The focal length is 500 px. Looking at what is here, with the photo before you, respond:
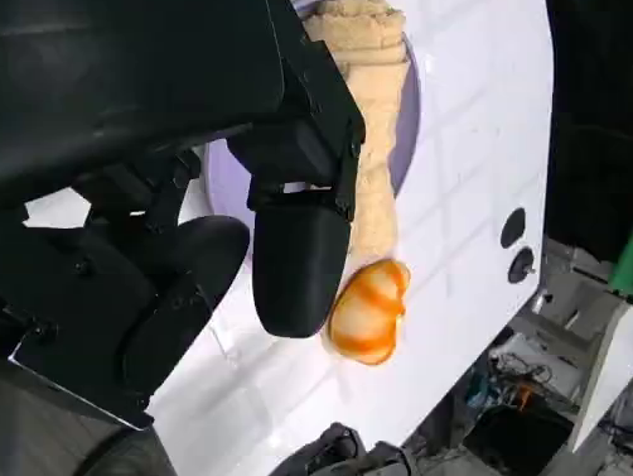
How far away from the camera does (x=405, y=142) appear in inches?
16.32

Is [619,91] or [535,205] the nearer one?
[535,205]

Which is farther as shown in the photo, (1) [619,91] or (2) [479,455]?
(2) [479,455]

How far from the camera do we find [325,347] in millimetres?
486

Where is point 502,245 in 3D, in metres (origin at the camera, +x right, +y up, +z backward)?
(0.248, -0.010, -0.676)

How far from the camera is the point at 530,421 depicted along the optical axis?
260.6cm

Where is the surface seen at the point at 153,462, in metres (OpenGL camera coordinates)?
(-0.449, -0.621, -1.341)

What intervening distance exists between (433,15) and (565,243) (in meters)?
0.778

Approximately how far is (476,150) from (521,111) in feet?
0.289

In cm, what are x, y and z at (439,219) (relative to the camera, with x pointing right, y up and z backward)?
(13.1, 2.0, -54.1)

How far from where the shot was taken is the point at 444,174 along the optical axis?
51.7 cm

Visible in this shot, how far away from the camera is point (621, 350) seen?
118.1cm

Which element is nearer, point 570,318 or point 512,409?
point 512,409

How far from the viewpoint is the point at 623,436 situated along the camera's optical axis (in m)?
2.319

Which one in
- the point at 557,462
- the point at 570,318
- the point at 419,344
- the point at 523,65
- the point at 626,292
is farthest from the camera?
the point at 570,318

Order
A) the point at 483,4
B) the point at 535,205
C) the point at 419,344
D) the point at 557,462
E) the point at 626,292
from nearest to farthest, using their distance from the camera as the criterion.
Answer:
the point at 483,4, the point at 419,344, the point at 535,205, the point at 626,292, the point at 557,462

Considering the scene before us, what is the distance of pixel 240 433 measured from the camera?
0.443 metres

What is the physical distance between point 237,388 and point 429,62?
326mm

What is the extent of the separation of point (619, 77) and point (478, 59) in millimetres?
454

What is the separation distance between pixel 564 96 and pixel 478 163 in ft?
1.442

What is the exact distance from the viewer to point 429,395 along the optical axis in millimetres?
696

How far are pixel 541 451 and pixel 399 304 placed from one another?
8.190 feet

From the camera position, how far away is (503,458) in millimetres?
2581
